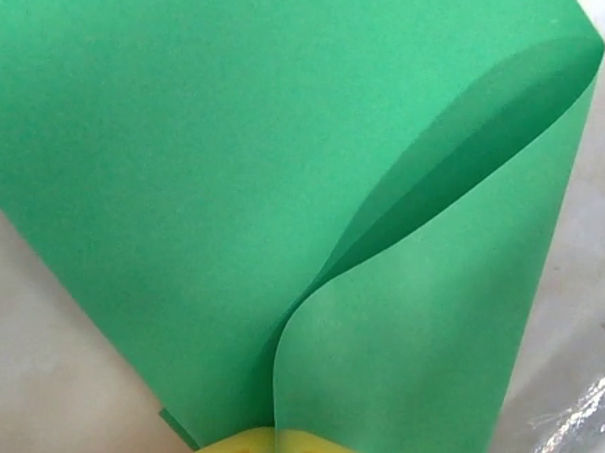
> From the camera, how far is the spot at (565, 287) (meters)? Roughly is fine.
0.12 m
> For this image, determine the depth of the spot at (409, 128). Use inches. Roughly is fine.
4 in
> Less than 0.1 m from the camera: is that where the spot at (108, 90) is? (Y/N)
Y
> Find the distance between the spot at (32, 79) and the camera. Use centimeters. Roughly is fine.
6 cm
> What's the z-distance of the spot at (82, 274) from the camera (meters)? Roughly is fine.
0.07 m
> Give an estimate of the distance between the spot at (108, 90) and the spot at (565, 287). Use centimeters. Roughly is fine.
10 cm
